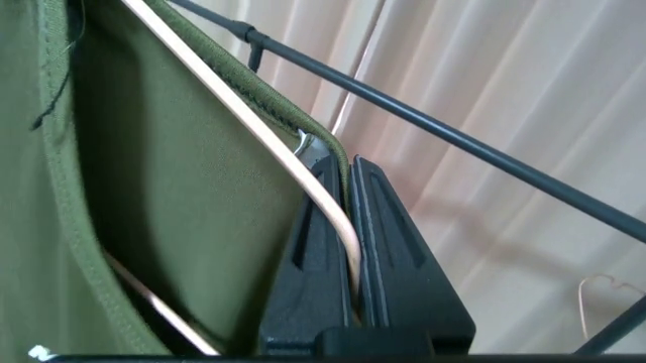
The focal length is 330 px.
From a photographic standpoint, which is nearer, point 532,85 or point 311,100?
point 532,85

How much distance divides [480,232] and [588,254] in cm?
20.4

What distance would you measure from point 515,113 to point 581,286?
412 millimetres

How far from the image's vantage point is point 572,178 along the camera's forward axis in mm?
619

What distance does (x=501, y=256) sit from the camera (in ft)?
2.428

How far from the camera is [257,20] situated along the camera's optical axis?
81.6 centimetres

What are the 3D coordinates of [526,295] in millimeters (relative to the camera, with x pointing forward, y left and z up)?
(748, -475, -267)

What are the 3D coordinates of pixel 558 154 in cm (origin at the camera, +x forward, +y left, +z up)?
(61.5, -45.2, 4.9)

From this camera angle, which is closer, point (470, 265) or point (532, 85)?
point (532, 85)

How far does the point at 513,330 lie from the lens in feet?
2.609

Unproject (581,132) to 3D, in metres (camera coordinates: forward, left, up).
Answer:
(0.586, -0.473, 0.087)

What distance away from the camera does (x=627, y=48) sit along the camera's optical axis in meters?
0.521

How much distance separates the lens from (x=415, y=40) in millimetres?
656

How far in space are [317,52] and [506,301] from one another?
744mm

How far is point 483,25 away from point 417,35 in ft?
0.396

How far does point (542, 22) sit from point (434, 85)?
0.660 ft

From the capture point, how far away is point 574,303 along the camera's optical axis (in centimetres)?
71.4

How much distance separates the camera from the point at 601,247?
2.129ft

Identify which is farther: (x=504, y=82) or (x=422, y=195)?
(x=422, y=195)

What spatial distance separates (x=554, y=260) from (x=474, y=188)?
8.77 inches

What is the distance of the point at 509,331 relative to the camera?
80.2cm
